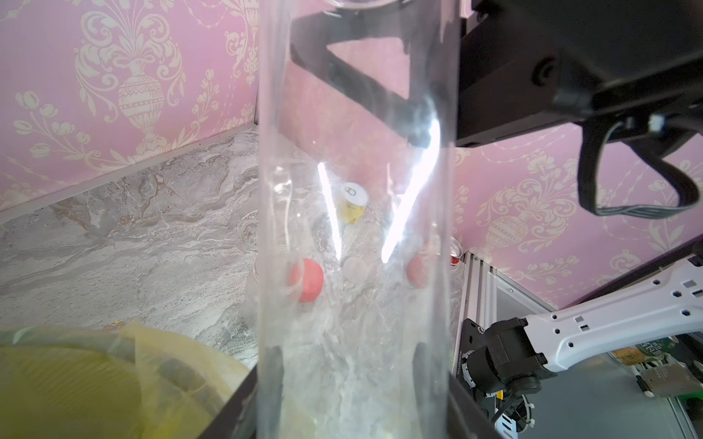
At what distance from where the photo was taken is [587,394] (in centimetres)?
52.9

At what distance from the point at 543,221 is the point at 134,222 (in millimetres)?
845

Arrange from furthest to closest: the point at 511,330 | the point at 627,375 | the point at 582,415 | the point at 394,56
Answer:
the point at 627,375, the point at 582,415, the point at 511,330, the point at 394,56

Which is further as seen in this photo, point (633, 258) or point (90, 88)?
point (633, 258)

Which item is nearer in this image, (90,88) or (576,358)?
(576,358)

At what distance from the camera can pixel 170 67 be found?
1.576 feet

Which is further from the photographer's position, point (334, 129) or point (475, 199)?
point (475, 199)

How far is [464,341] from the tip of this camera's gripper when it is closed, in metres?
0.499

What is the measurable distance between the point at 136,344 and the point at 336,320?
10.7 centimetres

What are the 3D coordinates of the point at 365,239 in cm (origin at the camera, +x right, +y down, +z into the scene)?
(0.5, 0.6, 6.8)

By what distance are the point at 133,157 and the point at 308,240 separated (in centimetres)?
63.5

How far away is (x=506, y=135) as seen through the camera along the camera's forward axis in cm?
9.7

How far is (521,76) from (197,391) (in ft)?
0.570

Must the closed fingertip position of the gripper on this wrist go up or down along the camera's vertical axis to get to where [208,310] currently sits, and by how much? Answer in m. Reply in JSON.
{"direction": "down", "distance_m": 0.086}

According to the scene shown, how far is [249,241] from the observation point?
0.477m

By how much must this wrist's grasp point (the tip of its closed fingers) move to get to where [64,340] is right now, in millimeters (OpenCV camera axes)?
(-122, 0, 10)

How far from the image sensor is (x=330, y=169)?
0.067 m

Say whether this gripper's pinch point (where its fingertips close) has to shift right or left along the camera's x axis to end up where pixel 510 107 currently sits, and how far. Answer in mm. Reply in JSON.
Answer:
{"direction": "right", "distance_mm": 56}

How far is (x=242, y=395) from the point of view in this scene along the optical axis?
0.069 meters

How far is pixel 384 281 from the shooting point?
67 mm

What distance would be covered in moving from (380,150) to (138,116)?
0.607 m

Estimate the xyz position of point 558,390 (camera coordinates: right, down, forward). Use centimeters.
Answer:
(43.5, 34.0, 50.9)

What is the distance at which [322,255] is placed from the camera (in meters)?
0.066

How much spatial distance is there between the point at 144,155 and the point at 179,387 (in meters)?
0.582

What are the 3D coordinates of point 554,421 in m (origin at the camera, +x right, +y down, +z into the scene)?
(0.387, 0.363, 0.461)

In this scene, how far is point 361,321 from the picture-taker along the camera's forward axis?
6.5 centimetres

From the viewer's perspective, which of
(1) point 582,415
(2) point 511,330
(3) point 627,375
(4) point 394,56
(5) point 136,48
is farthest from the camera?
(3) point 627,375
